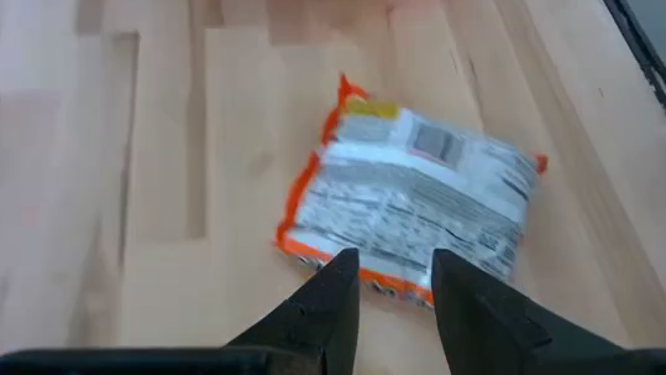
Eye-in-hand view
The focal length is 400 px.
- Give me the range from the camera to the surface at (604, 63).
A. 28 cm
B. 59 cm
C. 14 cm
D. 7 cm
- A
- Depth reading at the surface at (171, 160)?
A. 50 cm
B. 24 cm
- B
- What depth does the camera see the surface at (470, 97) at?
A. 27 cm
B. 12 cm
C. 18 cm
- A
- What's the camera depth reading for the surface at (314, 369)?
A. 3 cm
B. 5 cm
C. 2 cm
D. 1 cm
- B
